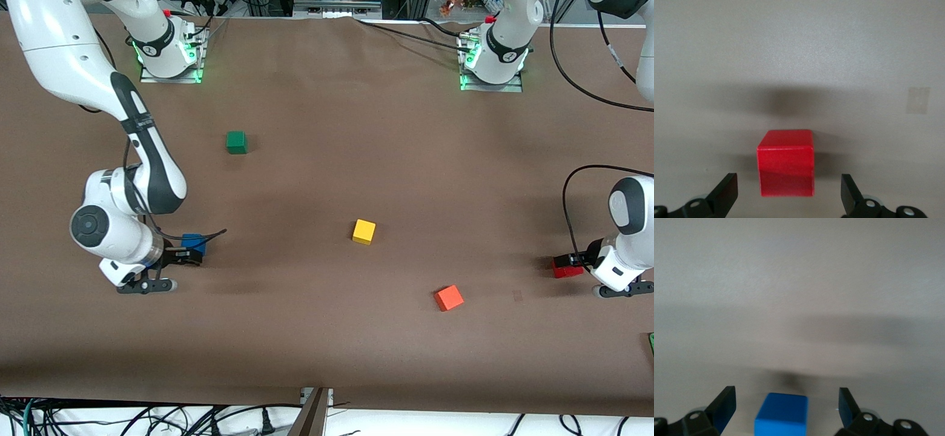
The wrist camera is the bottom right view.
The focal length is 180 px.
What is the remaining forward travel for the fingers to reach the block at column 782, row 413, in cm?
0.6
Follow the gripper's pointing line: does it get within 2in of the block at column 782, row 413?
Yes.
